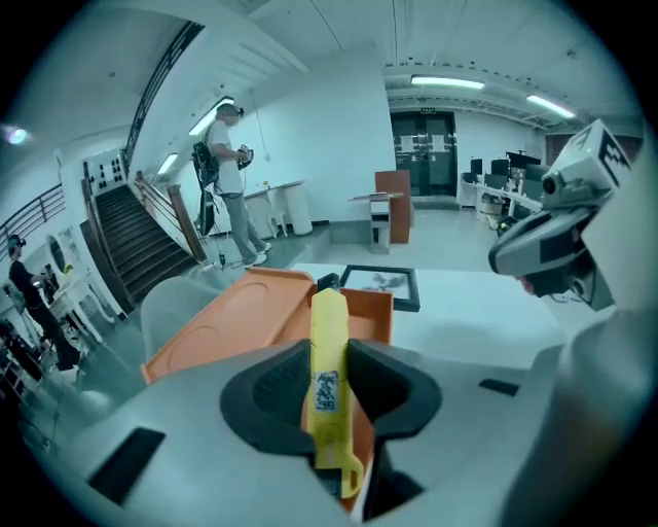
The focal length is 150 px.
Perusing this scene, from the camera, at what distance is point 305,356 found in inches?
3.58

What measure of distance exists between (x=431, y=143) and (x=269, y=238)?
188.63 inches

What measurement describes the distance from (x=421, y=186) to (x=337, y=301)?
5103 millimetres

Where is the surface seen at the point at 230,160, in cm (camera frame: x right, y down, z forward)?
(-89.4, -94.6, 112.6)

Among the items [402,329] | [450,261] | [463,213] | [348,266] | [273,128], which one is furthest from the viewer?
[463,213]

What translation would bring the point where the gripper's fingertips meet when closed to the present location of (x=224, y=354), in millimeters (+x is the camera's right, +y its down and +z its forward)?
(-121, 46, 27)

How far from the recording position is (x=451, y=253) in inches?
69.19

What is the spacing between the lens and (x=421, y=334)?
0.644 ft

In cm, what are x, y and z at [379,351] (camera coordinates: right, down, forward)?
(2.9, 5.0, 7.9)

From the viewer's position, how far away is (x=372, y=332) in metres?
0.21

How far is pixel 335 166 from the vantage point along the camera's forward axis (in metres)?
2.02

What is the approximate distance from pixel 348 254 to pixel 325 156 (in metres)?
1.46

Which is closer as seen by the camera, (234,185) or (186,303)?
(186,303)

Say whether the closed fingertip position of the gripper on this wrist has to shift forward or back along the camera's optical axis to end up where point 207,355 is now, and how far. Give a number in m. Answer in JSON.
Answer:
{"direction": "forward", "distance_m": 0.024}

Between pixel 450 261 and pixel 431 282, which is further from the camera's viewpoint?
pixel 450 261

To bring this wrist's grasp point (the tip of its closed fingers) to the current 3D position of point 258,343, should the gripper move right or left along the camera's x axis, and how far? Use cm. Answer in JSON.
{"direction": "left", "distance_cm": 8.4}

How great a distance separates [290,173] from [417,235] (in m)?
2.33

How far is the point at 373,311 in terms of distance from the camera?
0.22m

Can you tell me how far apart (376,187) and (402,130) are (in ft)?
10.59

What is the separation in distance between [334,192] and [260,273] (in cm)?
224.6

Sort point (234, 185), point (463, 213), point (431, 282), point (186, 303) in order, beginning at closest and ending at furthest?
point (431, 282), point (186, 303), point (234, 185), point (463, 213)

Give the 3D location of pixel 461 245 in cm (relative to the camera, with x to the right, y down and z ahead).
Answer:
(195.9, -26.5, 188.1)

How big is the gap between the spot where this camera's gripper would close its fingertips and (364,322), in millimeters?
135

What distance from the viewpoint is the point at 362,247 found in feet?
7.57

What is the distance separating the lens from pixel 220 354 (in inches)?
5.36

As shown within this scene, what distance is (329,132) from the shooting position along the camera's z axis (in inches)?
70.11
